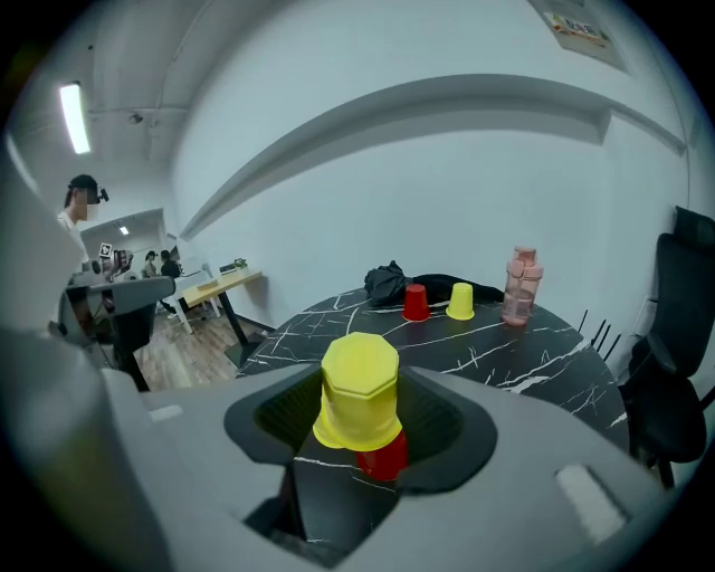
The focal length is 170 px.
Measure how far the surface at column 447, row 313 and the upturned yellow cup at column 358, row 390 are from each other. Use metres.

About 0.390m.

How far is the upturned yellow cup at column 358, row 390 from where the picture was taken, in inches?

About 3.7in.

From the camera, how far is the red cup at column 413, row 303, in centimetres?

About 39.9cm.

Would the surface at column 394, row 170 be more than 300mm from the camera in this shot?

Yes.

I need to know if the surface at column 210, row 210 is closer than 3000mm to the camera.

Yes.

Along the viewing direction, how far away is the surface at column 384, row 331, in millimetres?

About 386mm.

